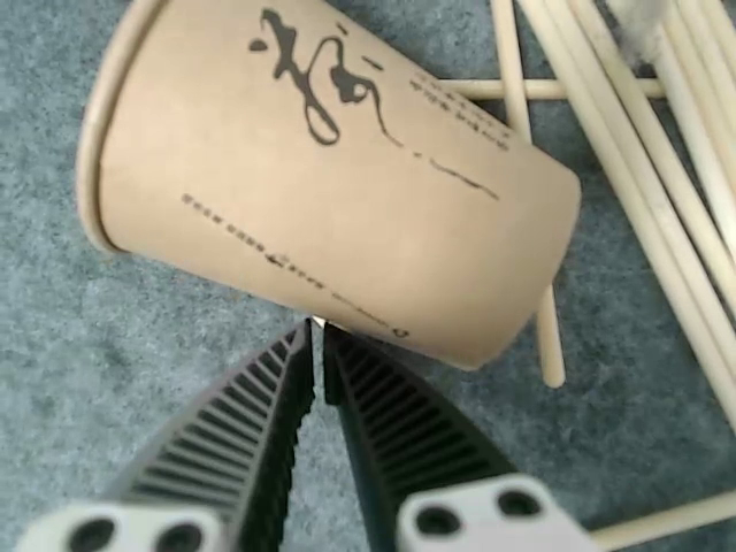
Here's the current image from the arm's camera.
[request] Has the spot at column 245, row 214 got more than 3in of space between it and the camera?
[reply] yes
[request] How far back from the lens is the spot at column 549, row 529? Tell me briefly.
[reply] From where the picture was taken, the spot at column 549, row 529 is about 0.068m away.
